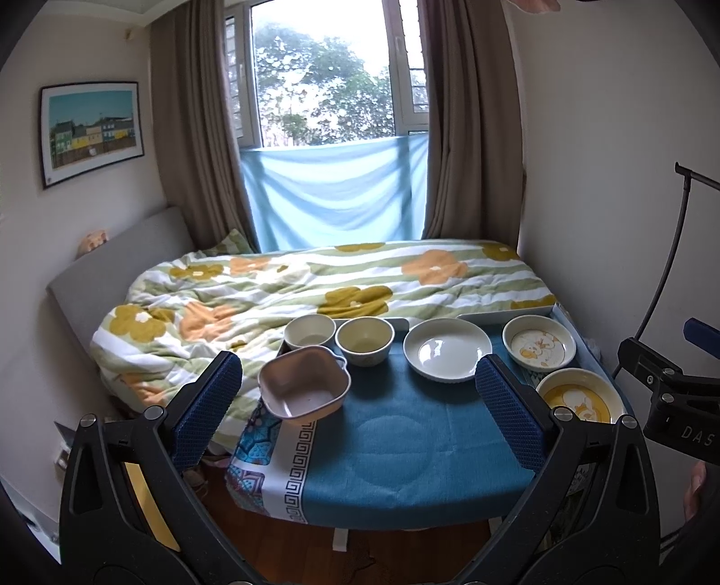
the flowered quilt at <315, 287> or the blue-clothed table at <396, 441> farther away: The flowered quilt
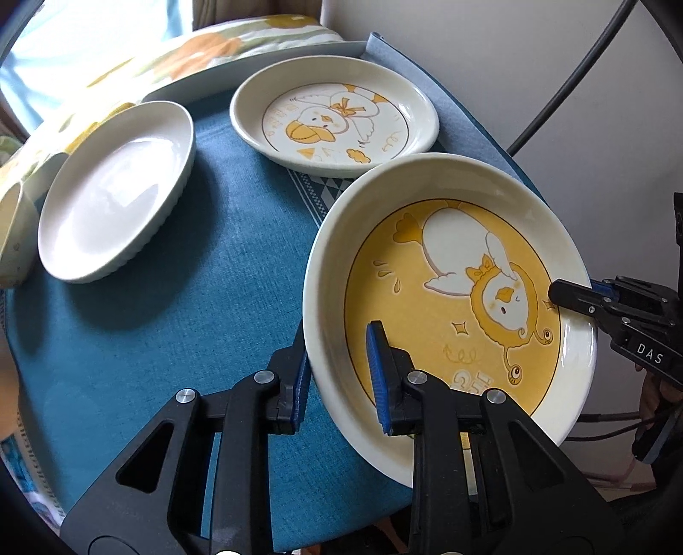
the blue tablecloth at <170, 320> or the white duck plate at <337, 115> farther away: The white duck plate
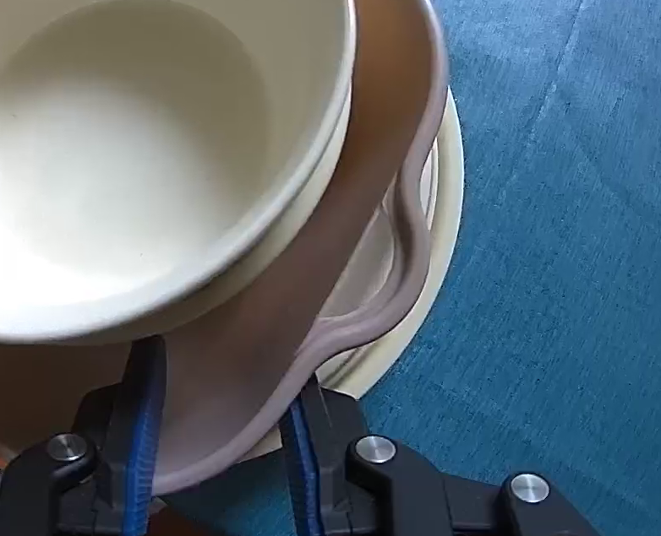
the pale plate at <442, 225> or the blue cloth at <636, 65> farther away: The blue cloth
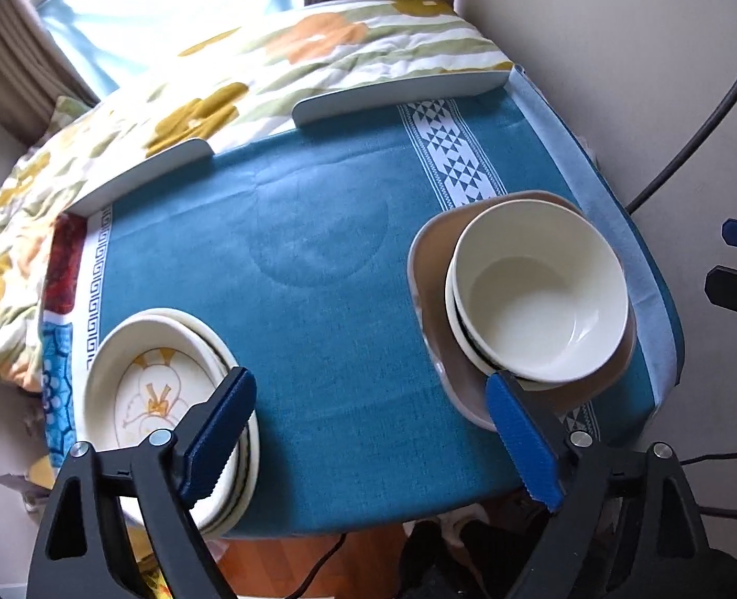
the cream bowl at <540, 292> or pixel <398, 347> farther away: Pixel <398, 347>
